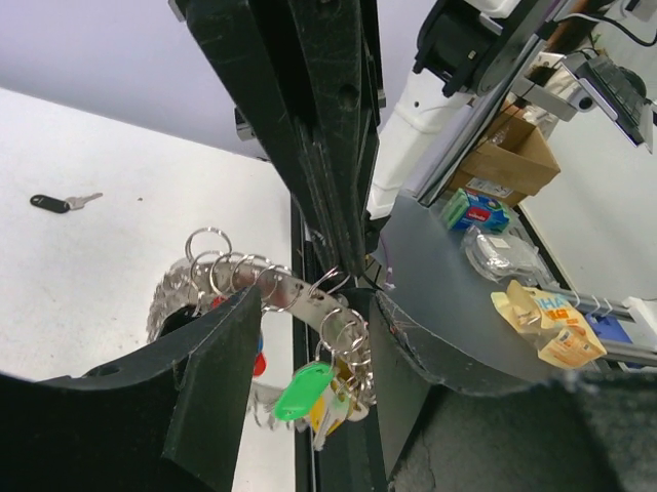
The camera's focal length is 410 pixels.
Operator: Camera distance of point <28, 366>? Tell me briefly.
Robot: Roughly 40.6 cm.
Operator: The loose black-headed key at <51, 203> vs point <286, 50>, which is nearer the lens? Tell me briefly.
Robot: Point <286, 50> is the nearer one.
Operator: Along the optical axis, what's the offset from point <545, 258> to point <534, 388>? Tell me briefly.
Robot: Looks like -270.3 cm.
